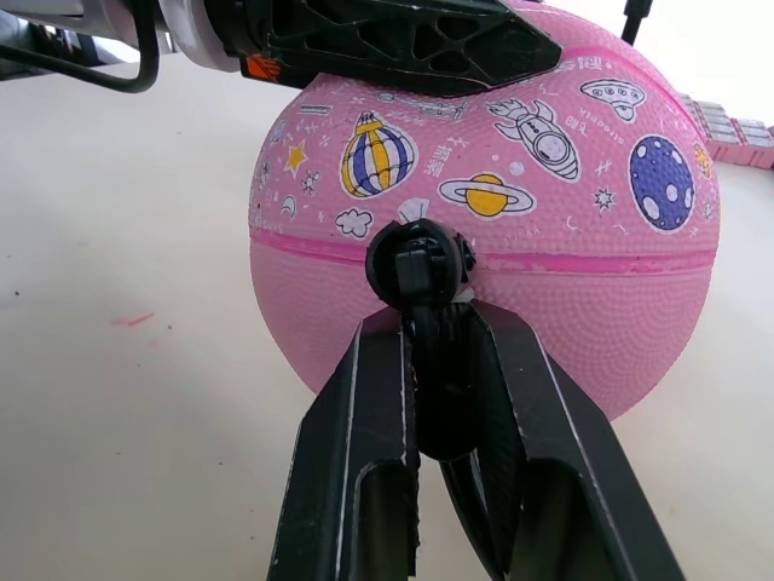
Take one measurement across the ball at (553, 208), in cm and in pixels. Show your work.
Real span ≈ 13.8 cm
Edges: (253, 181), (717, 223)
Apparent span = √((717 - 253)² + (223 - 181)²) = 466 px
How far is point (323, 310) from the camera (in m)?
0.127
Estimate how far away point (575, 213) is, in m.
0.107
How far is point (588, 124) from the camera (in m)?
0.113
